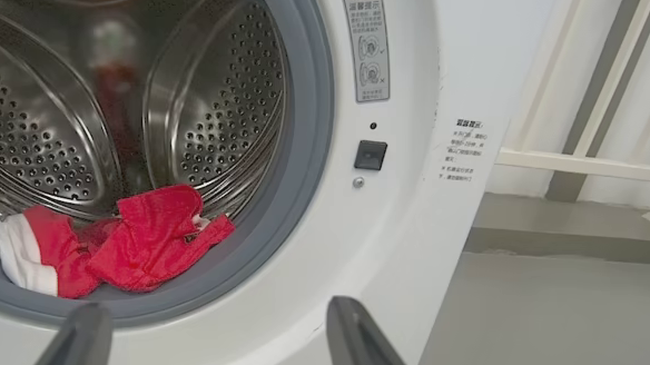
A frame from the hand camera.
- How far into the scene is pixel 81,345, counting from the camera? Roughly is fine.
- 3 inches
- Is it the case that pixel 540,269 lies farther from the camera than pixel 146,147? Return a boolean.
- true
- what is distance of pixel 331,45 to the camera
Roughly is fine.
- 15 inches
